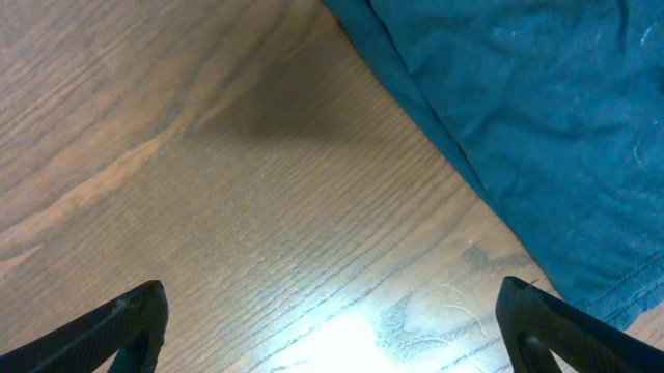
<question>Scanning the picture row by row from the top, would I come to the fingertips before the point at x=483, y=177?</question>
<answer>No.</answer>
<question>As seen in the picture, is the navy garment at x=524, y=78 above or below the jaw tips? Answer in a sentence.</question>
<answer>The navy garment at x=524, y=78 appears above the jaw tips in the picture.</answer>
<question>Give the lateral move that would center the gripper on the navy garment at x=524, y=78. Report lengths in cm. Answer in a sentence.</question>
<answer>The left/right displacement of the navy garment at x=524, y=78 relative to the tool tip is 13.3 cm right.</answer>
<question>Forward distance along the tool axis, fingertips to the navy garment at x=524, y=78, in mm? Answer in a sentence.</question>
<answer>The fingertips would draw even with the navy garment at x=524, y=78 after a forward move of 168 mm.</answer>
